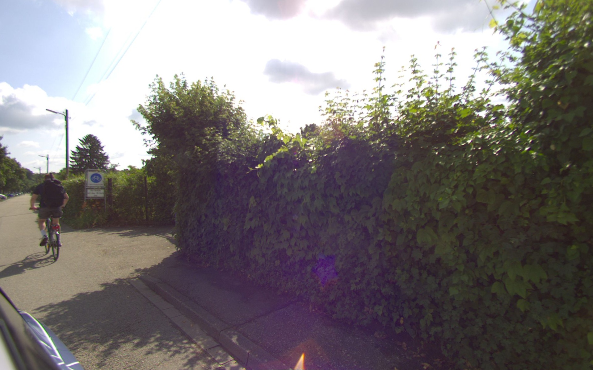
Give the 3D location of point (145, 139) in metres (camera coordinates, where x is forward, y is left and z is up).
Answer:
(5.85, 2.79, 0.83)

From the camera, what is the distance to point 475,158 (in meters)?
2.11

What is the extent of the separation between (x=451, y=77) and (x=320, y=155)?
5.14 feet

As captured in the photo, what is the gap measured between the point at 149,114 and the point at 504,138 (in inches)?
220

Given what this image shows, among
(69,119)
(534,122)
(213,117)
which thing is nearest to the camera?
(534,122)

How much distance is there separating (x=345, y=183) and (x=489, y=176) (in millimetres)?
1315

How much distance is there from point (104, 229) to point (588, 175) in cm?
1282

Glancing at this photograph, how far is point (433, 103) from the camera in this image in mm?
2818

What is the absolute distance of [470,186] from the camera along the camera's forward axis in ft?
6.81

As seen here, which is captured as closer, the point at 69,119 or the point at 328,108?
the point at 328,108

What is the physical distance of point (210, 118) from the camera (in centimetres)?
538

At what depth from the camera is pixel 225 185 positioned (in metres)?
4.96

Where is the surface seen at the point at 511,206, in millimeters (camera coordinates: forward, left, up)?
(2007, -1431, -143)

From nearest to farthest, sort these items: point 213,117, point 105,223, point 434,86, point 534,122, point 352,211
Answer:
point 534,122
point 434,86
point 352,211
point 213,117
point 105,223

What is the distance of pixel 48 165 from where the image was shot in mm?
52596

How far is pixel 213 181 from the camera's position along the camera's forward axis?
518cm

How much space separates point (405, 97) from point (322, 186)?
4.28 feet

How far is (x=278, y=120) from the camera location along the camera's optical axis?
4.47 meters

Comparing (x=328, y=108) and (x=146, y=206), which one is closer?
(x=328, y=108)

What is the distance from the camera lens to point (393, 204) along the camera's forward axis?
2656mm

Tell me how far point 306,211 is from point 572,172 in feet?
7.44

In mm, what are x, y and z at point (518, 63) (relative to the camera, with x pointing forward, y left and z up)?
(2097, -1542, 801)

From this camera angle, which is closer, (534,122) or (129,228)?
(534,122)
